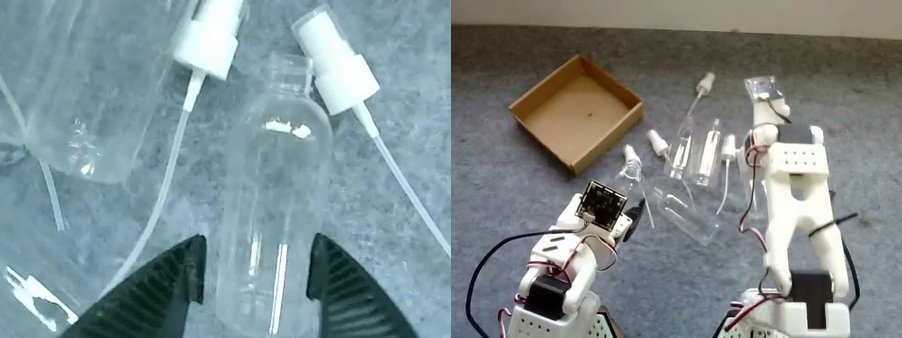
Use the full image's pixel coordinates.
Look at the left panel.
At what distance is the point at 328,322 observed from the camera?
0.297ft

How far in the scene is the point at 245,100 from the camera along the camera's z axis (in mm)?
186

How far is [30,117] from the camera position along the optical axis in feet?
0.616

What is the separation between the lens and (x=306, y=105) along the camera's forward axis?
0.186 meters

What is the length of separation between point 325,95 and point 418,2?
0.197ft

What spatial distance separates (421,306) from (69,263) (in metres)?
0.174

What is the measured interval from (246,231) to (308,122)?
5.9 centimetres

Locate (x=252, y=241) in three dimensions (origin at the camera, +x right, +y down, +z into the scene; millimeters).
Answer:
(13, 35, 197)

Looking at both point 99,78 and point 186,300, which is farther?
point 99,78

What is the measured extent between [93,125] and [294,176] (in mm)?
95

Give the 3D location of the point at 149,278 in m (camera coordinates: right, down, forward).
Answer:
(-0.020, 0.028, 0.107)

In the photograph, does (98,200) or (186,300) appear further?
(98,200)

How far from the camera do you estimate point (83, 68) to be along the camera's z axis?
184 millimetres

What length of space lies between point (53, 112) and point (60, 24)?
0.126 ft

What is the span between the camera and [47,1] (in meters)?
0.180

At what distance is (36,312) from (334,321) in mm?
166

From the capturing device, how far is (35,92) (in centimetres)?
18.6

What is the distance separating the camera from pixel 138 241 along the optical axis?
197 millimetres

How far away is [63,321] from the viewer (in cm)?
20.4

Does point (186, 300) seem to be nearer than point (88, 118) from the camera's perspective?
Yes

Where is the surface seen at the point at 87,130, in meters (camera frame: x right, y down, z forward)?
(-0.063, -0.018, 0.189)
